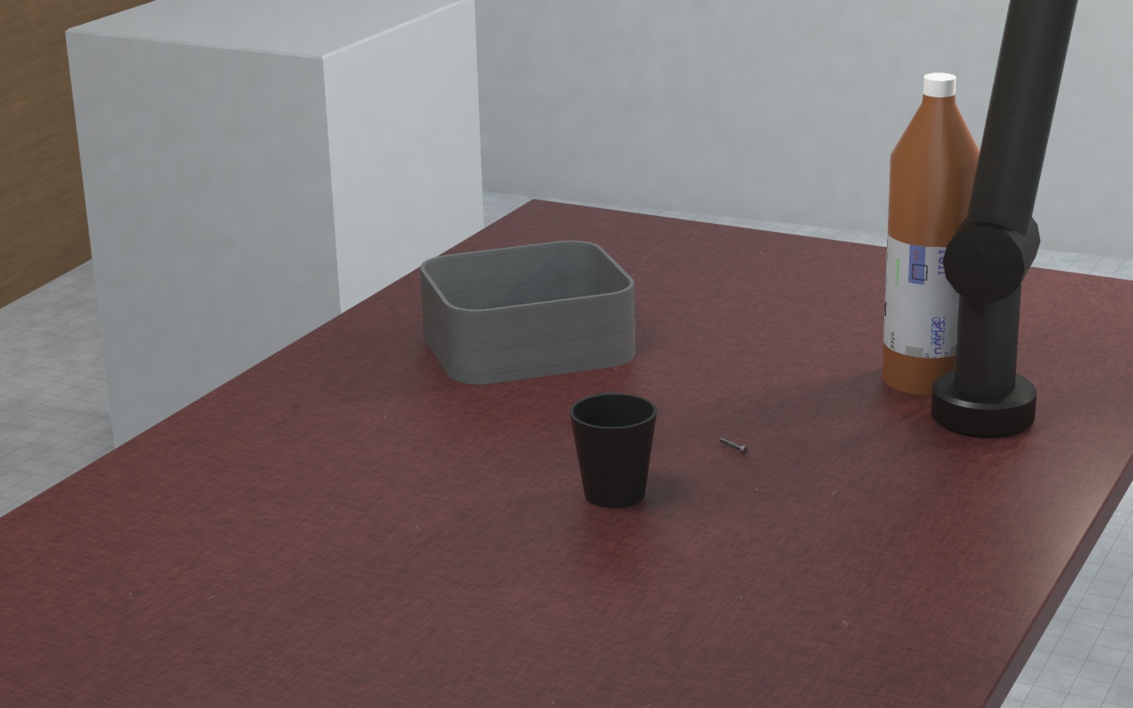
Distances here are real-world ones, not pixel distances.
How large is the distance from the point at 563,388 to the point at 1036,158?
52.4cm

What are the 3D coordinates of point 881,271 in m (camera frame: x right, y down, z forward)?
(0.363, -0.095, 2.346)

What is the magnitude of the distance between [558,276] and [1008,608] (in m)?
0.774

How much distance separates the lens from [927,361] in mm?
1997

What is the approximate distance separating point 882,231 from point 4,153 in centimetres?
206.7

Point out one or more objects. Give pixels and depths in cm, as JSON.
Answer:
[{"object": "bin", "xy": [527, 327], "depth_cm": 205.4}, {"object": "bottle", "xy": [924, 237], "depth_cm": 195.1}]

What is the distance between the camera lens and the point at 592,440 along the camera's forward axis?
5.796 ft

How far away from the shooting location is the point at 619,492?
178.8 centimetres

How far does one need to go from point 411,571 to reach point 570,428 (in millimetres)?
312

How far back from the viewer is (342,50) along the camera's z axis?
10.030 feet

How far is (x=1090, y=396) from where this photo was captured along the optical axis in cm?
199.9

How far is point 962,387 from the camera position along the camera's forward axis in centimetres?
192.6

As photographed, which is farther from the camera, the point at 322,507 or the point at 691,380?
the point at 691,380

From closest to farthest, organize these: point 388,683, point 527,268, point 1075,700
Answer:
point 388,683 < point 527,268 < point 1075,700

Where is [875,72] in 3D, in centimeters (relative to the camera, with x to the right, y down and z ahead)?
(73.1, -66.6, 480.4)

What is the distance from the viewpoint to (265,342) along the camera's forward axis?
3257mm

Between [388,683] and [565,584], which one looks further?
[565,584]

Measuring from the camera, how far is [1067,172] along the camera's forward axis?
471.3 cm
